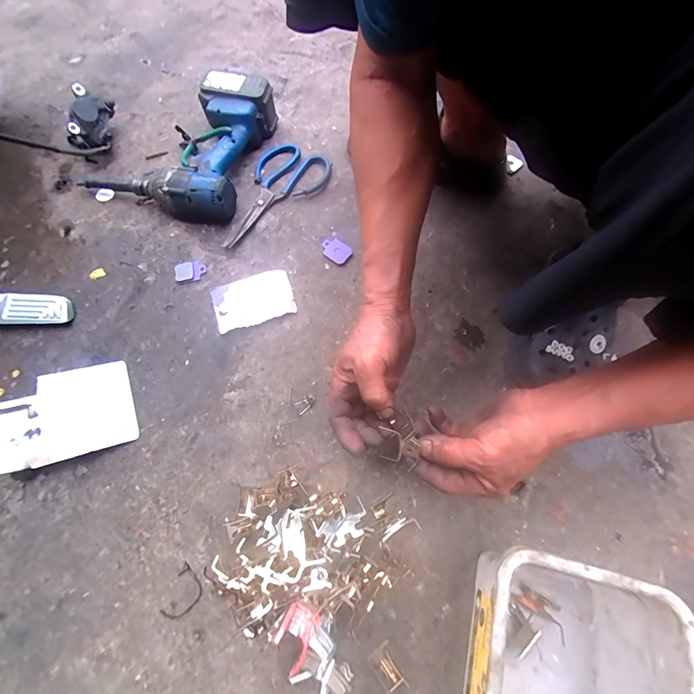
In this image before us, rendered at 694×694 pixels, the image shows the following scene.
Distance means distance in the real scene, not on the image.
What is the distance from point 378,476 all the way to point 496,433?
0.540 ft

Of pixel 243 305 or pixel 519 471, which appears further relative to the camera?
pixel 243 305

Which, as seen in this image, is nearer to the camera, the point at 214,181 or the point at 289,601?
the point at 289,601

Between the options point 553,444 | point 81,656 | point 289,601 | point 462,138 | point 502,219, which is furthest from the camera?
point 502,219

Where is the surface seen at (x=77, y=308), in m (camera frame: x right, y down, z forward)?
(-0.371, -0.053, 0.489)

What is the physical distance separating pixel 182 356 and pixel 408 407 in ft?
0.99

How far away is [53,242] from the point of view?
20.96 inches

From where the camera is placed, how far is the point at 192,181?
0.50 meters

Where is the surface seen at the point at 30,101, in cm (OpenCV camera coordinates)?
(-57.3, -44.4, 64.1)

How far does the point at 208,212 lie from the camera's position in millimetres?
537

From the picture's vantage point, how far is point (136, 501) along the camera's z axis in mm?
400

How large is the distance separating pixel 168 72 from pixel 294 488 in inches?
30.20

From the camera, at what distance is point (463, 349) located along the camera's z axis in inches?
18.23

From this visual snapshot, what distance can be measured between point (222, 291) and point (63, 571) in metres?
0.36

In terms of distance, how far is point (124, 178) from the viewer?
21.75 inches

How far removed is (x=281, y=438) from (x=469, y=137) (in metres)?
0.48

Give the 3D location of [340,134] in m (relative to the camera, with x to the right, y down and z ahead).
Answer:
(-0.010, -0.366, 0.610)

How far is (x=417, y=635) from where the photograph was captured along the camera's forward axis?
346 millimetres

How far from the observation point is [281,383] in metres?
0.45

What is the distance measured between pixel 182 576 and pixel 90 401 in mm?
233

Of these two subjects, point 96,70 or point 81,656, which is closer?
point 81,656

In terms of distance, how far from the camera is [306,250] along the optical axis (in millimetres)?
522

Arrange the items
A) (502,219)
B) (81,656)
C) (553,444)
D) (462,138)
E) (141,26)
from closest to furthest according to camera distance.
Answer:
(553,444) < (81,656) < (462,138) < (502,219) < (141,26)
